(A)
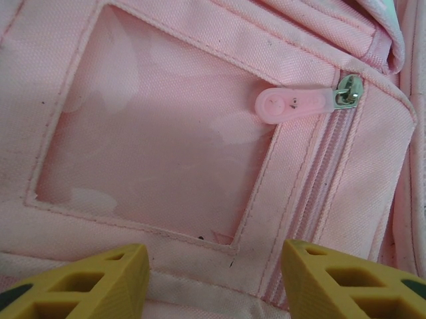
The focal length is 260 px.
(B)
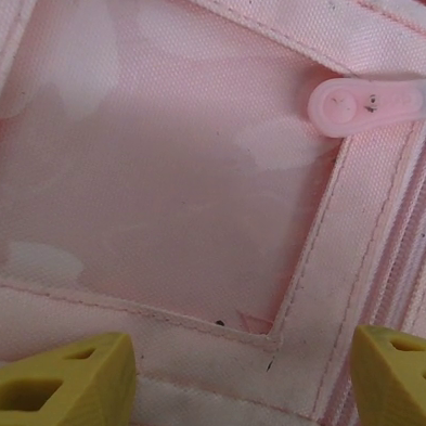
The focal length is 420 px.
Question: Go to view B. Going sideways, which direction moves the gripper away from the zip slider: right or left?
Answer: Left

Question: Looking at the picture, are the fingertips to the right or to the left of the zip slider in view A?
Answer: Left

